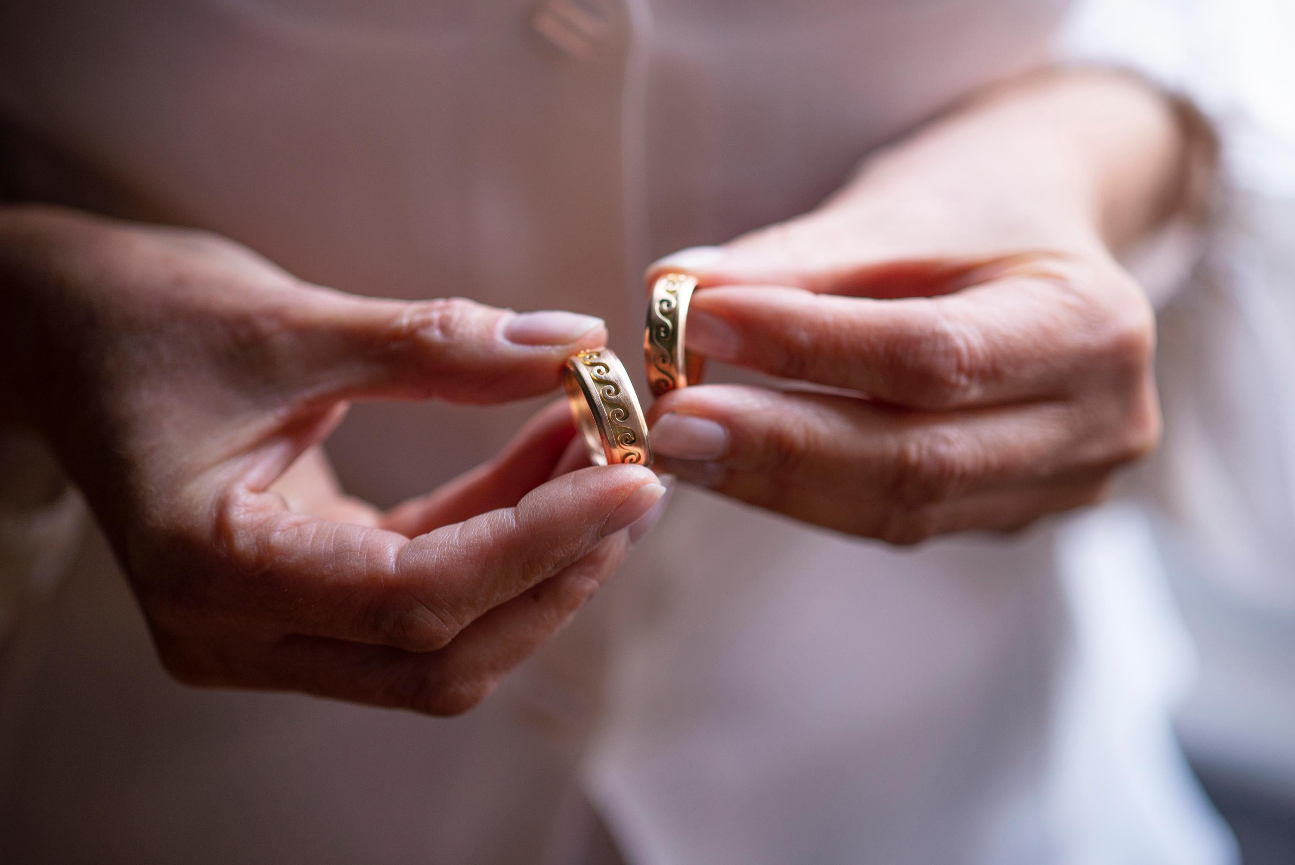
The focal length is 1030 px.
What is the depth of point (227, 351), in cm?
17.8
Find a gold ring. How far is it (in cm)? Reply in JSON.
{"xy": [670, 336], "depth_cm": 17.5}
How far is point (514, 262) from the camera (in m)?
0.237
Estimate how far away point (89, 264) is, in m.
0.194
